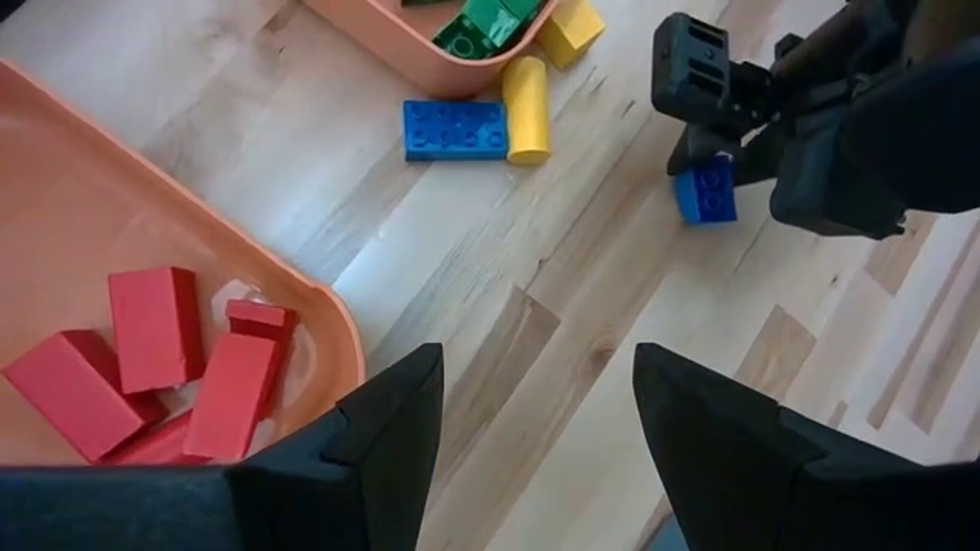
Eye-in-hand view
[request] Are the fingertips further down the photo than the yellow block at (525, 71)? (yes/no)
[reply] Yes
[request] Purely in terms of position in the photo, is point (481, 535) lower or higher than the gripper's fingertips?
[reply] Lower
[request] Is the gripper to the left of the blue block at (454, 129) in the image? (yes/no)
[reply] No
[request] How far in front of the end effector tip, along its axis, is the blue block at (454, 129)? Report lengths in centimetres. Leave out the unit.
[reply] 22.2
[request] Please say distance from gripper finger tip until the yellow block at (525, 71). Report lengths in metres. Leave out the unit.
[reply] 0.252
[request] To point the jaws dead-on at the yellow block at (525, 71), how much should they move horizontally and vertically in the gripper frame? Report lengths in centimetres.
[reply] 0.9 to the right and 7.3 up
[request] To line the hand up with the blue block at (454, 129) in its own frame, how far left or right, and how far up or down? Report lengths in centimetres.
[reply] 3.6 to the left and 3.9 up
